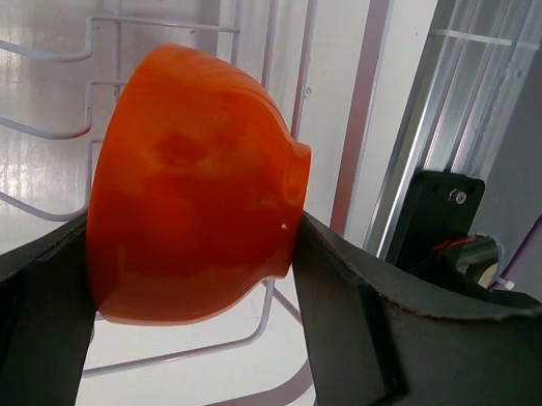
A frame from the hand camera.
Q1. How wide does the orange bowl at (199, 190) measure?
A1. 2.6 in

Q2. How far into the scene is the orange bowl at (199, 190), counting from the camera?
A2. 4.7 in

